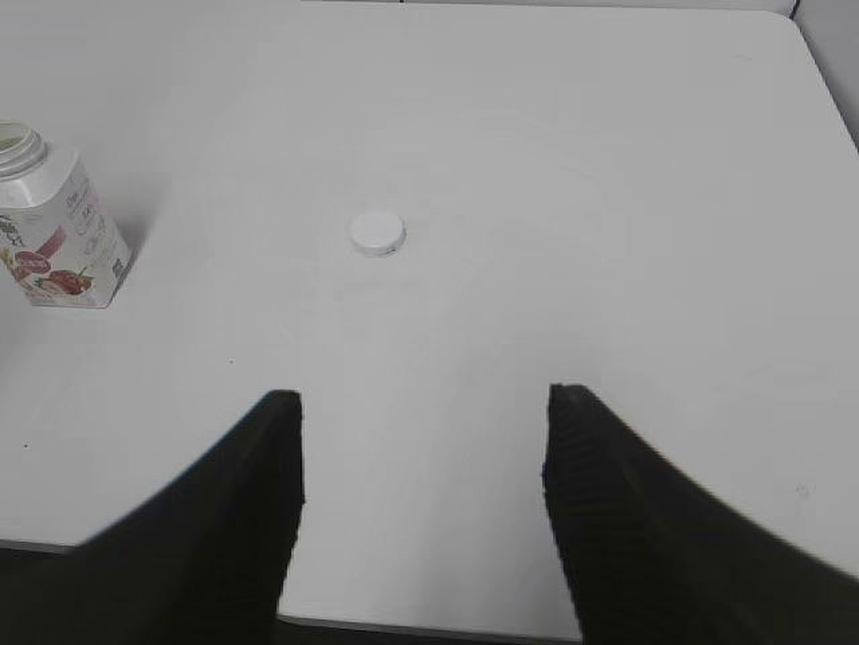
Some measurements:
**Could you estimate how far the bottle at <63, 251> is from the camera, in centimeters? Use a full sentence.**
The image puts the bottle at <63, 251> at a depth of 39.3 centimetres.

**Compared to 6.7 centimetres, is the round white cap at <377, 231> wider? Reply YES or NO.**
NO.

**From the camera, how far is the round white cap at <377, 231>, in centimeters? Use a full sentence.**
The z-distance from the camera to the round white cap at <377, 231> is 48.3 centimetres.

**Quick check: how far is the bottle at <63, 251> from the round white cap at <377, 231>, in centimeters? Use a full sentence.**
Taking depth into account, the bottle at <63, 251> and the round white cap at <377, 231> are 20.1 centimetres apart.

